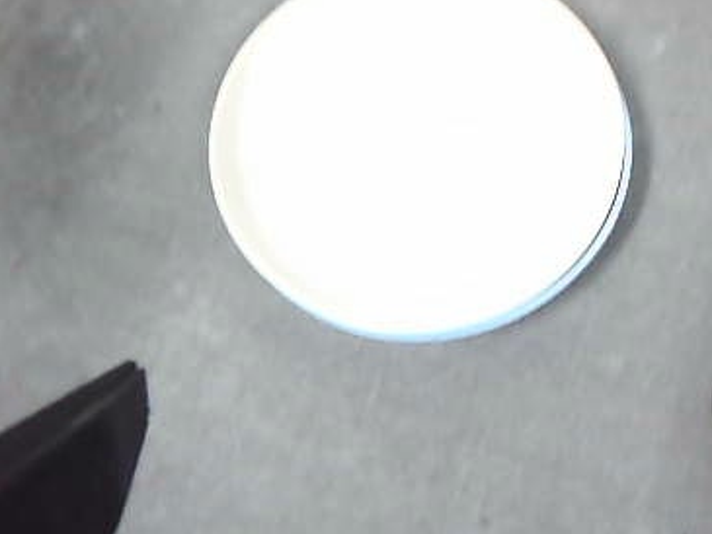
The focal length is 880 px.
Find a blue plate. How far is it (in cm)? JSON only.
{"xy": [615, 197], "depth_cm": 41.2}
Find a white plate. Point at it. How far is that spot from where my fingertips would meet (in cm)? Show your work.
Where the fingertips would meet: pixel (438, 387), depth ≈ 12.3 cm
White plate: pixel (420, 141), depth ≈ 46.1 cm
Ahead = object depth - fingertip depth = 46.1 - 12.3 = 33.8 cm
Right of the fingertips ≈ -0.7 cm
Down from the fingertips ≈ -4.8 cm
Distance = sqrt(ahead^2 + right^2 + down^2) = sqrt(33.8^2 + (-0.7)^2 + (-4.8)^2) = 34.1 cm
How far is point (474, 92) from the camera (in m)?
0.470
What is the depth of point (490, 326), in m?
0.400
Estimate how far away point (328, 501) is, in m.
0.386
